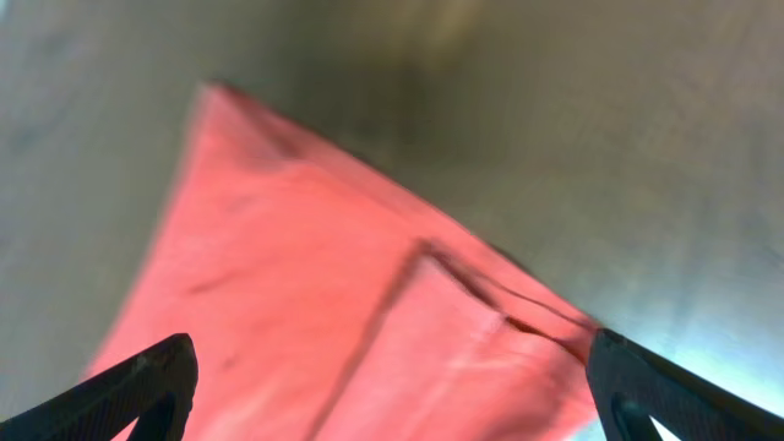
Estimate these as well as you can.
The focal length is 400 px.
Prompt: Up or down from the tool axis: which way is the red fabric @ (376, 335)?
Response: down

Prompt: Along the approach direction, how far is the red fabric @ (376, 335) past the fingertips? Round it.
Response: 11 centimeters

